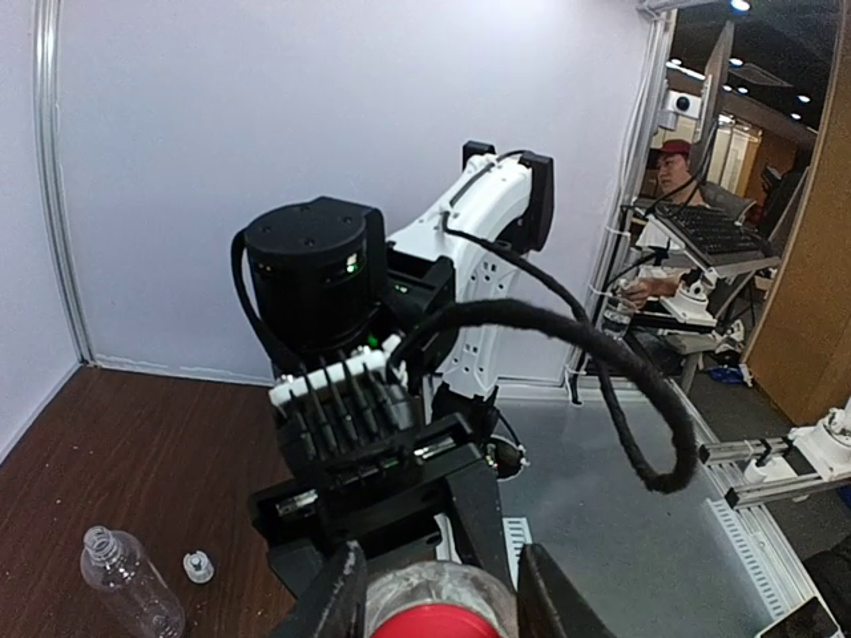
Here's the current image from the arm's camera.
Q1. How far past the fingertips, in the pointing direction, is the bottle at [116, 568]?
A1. 10.5 cm.

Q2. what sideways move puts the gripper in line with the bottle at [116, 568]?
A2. Left: 27.7 cm.

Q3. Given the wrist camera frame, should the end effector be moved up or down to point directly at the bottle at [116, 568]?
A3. Down.

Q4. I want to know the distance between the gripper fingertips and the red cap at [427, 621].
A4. 2.0 cm.

